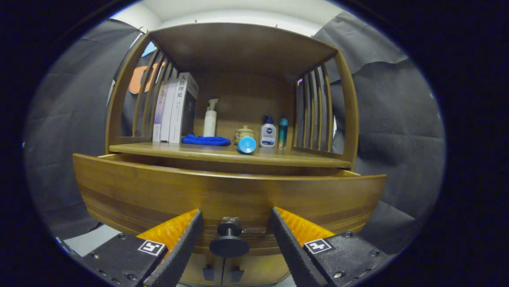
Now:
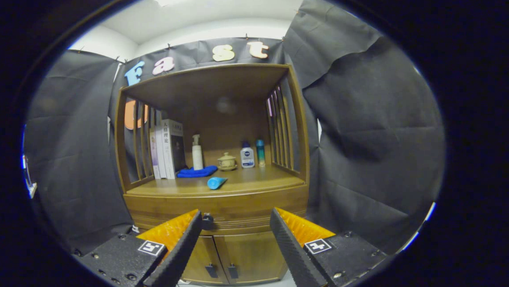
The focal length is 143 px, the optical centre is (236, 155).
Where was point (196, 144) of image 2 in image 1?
[211, 109]
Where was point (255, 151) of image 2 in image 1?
[277, 131]
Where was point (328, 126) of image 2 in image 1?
[346, 124]
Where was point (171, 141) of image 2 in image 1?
[185, 97]
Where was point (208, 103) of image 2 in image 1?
[235, 70]
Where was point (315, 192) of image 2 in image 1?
hidden
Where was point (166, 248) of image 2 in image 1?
on the gripper
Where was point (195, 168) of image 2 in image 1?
[205, 135]
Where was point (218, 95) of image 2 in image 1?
[251, 62]
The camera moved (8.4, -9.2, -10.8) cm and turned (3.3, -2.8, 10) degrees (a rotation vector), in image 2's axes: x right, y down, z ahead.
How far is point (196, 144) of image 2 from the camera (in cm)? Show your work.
Same point in image 1: (211, 109)
Lens distortion: too large to triangulate
Depth by eye ≈ 63.4 cm
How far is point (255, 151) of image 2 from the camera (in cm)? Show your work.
Same point in image 1: (277, 131)
Lens distortion: small
Corrected for the turn = (277, 131) rotated by (-3.3, 2.8, -10) degrees = (280, 132)
Shift in x = 280 − 255 = 25 px
Pixels from centre = 280 − 236 = 44 px
Depth = (focal length × move right − pixels from centre × move ahead) / shift = (143 × 8.4 − 44 × (-10.8)) / 25 = (1201.2 − (-475.2)) / 25 = 1676.4 / 25 = 67.1 cm
